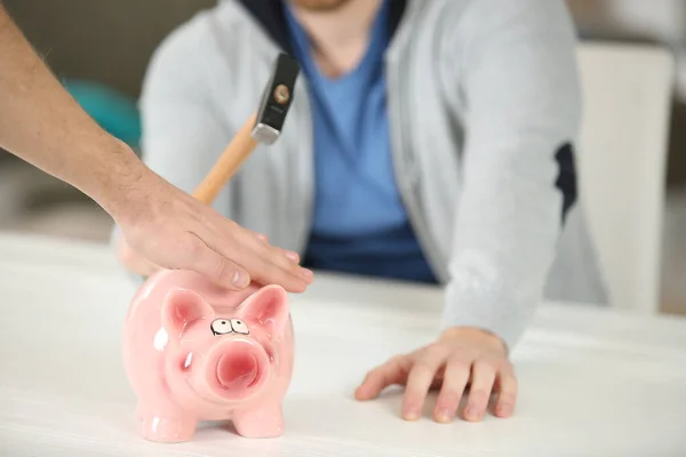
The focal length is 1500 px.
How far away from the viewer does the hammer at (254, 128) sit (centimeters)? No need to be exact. 146
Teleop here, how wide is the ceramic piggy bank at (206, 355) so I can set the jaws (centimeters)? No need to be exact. 15
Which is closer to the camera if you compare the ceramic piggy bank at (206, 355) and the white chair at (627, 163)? ceramic piggy bank
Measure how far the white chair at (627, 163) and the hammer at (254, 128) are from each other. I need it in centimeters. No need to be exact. 107
